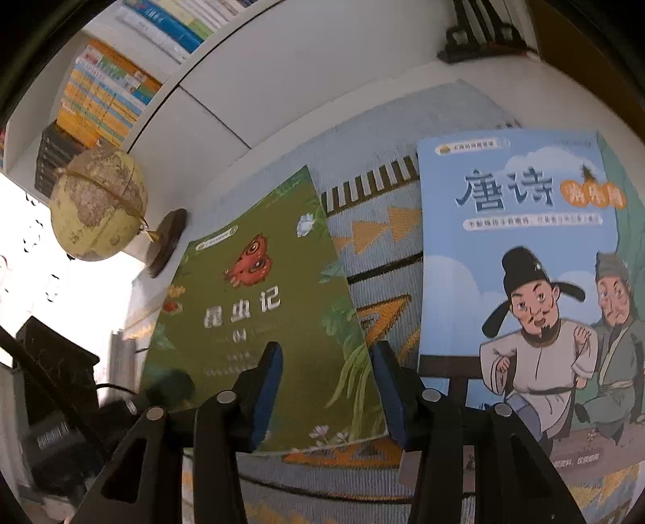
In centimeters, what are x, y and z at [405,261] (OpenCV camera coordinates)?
(4.5, -1.4, 13.4)

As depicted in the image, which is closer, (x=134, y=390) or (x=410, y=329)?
(x=410, y=329)

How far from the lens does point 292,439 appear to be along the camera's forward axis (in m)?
0.118

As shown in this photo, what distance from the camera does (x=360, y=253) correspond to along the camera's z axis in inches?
6.01

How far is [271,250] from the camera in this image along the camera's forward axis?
192 mm

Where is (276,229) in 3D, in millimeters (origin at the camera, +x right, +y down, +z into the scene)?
(-41, -47, 201)

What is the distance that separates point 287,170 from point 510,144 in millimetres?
211

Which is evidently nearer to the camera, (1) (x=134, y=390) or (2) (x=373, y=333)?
(2) (x=373, y=333)

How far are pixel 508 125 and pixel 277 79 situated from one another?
0.928ft

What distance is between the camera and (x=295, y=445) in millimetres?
115

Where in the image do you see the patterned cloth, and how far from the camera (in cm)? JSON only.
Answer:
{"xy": [375, 234], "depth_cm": 15.2}

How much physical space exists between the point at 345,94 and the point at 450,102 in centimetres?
16.5

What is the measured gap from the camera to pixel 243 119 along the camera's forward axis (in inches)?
11.55

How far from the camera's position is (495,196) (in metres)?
0.108

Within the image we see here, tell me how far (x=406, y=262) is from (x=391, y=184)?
6.3cm

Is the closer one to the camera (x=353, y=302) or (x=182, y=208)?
(x=353, y=302)

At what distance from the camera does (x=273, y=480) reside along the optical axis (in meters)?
0.121

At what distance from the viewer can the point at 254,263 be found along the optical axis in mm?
196
